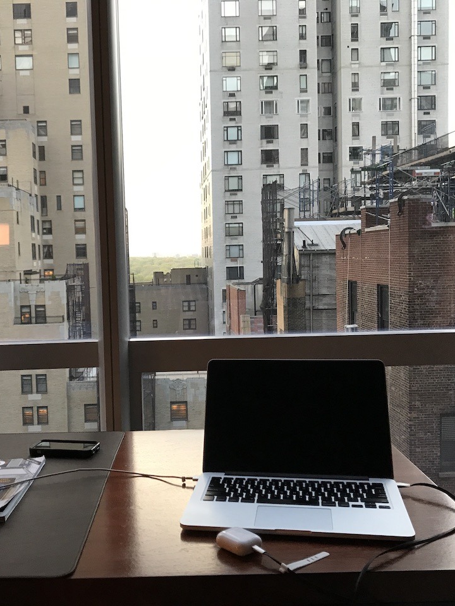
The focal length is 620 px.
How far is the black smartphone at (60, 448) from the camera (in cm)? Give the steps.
Opposite edges: (29, 447), (99, 449)
Actual size parallel to the image plane ≈ 15.5 cm
Size in pixels = √((99 − 29)² + (449 − 447)²) = 70 px
Depth = focal length × actual size / size in pixels = 620 × 15.5 / 70 = 137.3 cm
